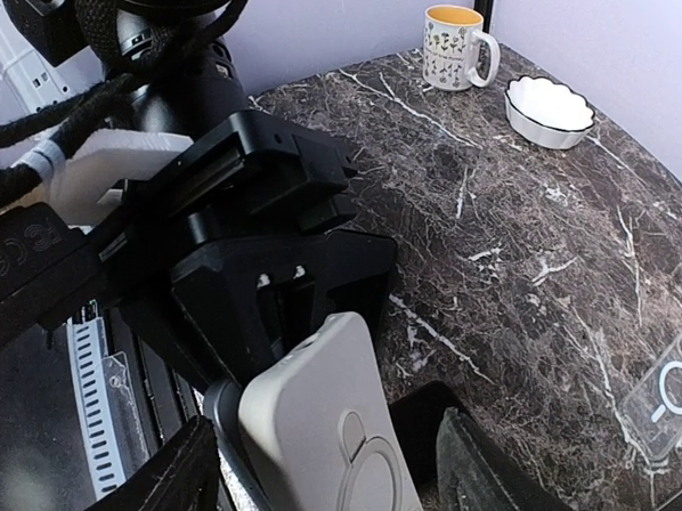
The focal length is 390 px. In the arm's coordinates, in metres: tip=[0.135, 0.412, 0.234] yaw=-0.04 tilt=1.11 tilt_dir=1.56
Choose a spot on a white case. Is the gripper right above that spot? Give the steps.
White case: pixel (321, 443)
Where the gripper would land: (332, 446)
Offset right in the image ≈ -0.004 m
Offset up in the image ≈ 0.001 m
Image right, in the arm's axes = (cos(yaw), sin(yaw)) = (cos(-0.04), sin(-0.04)) = (0.999, -0.040)
Image up, in the arm's axes = (-sin(yaw), cos(yaw)) = (0.040, 0.999)
Move = offset right · image right + offset up · image up = -0.004 · (0.999, -0.040) + 0.001 · (0.040, 0.999) = (-0.004, 0.001) m
Goal = tip + move = (0.135, 0.412) + (-0.004, 0.001) = (0.131, 0.413) m
Distance to move = √((-0.004)² + 0.001²) = 0.004 m
Lined up (within 0.02 m)? 0.004 < 0.02, so yes
